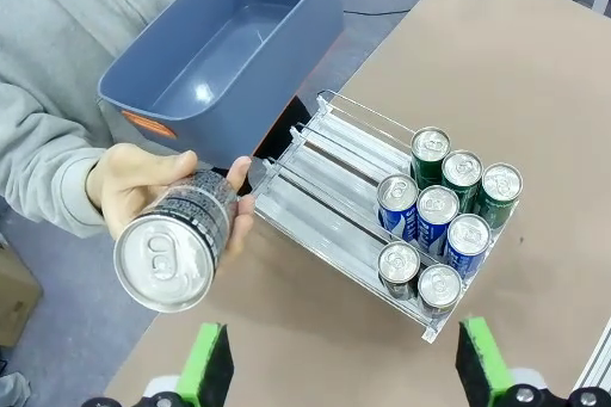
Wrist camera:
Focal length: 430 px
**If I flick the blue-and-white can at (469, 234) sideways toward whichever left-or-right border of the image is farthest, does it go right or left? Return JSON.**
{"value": "left"}

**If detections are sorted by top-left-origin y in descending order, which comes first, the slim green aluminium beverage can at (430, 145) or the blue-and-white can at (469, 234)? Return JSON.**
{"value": "the blue-and-white can"}

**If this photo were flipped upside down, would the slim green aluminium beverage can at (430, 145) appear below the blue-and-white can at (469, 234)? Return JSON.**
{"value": "yes"}

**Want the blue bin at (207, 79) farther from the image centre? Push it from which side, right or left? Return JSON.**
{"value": "right"}

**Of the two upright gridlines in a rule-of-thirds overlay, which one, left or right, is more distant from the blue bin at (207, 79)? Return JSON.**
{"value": "right"}

